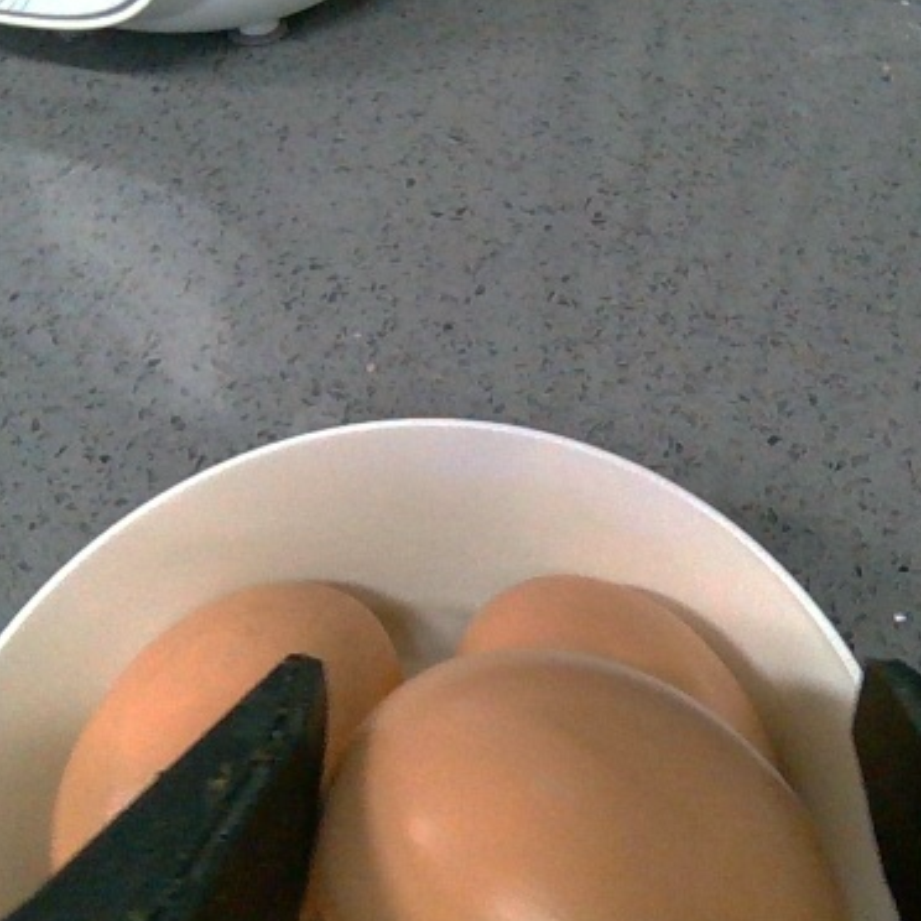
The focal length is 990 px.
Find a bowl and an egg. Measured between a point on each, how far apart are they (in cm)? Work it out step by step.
Bowl: pixel (427, 516), depth: about 15.0 cm
Egg: pixel (563, 862), depth: about 8.3 cm
Difference across the image: about 3.0 cm
Depth difference = 15.0 - 8.3 = 6.7 cm
Straight-line distance = sqrt(difference across the image^2 + depth difference^2) = sqrt(3.0^2 + 6.7^2) = 7.3 cm
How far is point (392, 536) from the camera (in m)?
0.150
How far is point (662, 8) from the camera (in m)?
0.319
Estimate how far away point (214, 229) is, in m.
0.253
